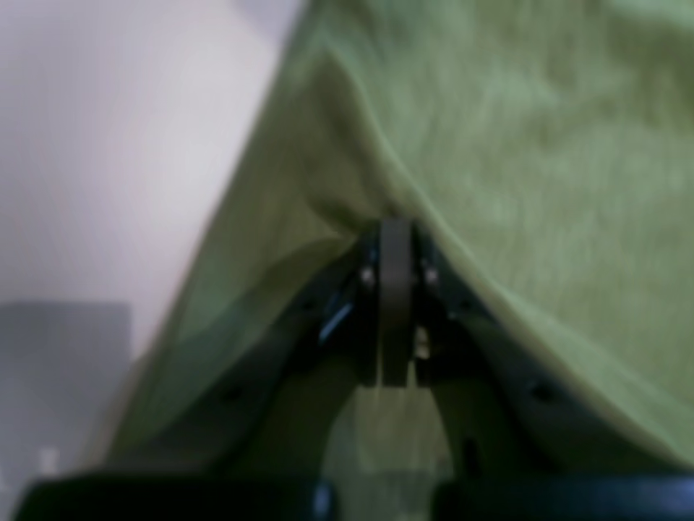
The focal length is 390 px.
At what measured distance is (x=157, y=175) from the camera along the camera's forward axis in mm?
129

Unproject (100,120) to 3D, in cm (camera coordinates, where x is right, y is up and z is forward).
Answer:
(-7.4, 4.2, 12.8)

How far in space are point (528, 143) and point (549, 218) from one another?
3.2cm

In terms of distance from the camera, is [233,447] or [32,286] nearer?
[233,447]

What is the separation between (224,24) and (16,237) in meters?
0.091

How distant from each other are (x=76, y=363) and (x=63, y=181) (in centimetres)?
5.3

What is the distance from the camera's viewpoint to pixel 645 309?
0.157m

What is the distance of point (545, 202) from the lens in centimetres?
15.3

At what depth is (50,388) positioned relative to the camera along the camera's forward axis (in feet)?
0.394

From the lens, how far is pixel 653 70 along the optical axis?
0.531ft

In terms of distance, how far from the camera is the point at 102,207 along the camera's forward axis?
12.6 centimetres

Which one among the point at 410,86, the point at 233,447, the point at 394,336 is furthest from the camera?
the point at 410,86

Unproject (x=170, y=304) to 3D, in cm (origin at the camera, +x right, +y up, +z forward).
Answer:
(-5.3, -1.3, 12.7)

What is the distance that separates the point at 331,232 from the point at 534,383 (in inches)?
3.41

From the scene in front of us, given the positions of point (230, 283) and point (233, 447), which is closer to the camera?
point (233, 447)

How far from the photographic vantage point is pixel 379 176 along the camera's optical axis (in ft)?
0.445

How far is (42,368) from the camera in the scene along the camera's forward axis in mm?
120

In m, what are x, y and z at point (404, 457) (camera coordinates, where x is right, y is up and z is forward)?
(0.020, -0.067, 0.131)

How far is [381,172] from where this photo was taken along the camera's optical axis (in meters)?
0.136

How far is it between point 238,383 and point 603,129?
0.584 feet

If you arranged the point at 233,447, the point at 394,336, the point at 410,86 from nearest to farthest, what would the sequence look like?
the point at 233,447
the point at 394,336
the point at 410,86

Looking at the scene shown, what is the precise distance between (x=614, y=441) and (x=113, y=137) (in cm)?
14.7
